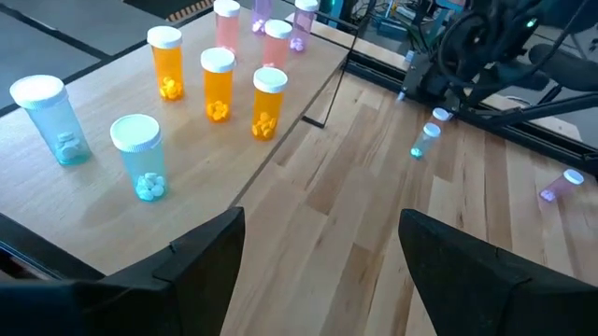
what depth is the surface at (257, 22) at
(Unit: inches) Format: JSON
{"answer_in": 15.7}
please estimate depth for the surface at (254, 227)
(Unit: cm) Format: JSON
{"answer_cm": 38.4}
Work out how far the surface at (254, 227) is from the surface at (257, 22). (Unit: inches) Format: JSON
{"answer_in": 10.6}
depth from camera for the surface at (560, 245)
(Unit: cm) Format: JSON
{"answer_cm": 46.3}
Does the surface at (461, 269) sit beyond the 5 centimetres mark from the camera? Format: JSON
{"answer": true}
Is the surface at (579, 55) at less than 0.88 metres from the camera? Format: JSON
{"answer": true}
